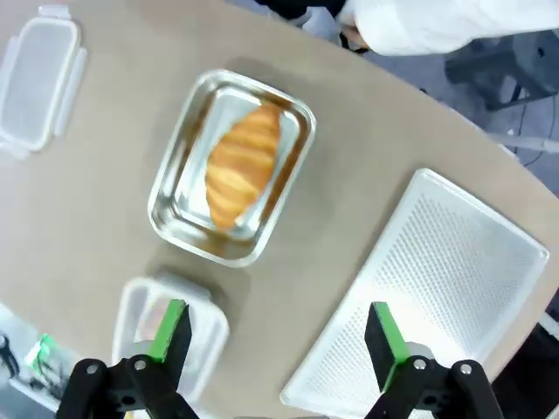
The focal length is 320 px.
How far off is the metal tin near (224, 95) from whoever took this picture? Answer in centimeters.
Its depth is about 33.1 cm.

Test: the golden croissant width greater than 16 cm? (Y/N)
N.

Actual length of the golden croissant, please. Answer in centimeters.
My estimate is 13.4 cm.

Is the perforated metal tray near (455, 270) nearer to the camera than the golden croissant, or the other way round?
The golden croissant sits closer.

